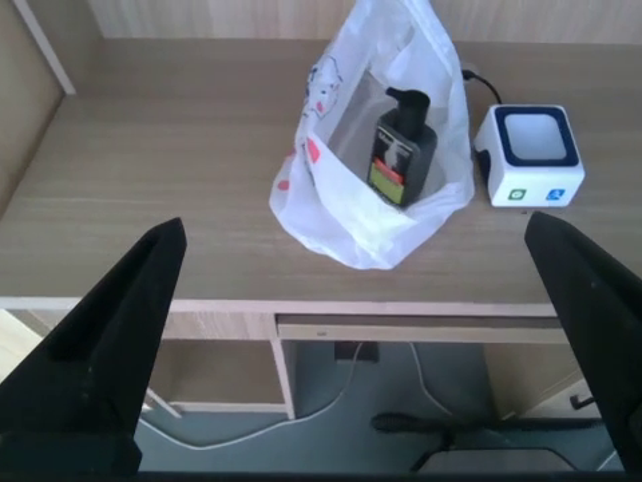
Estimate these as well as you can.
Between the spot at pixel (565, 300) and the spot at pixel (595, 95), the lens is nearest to the spot at pixel (565, 300).
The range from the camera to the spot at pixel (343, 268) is 18 in.
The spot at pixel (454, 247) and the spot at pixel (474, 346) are 29 in apart.
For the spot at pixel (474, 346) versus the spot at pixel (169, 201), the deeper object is the spot at pixel (474, 346).
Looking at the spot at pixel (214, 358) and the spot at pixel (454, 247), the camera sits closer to the spot at pixel (454, 247).
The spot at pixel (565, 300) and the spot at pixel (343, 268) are 14 in apart.
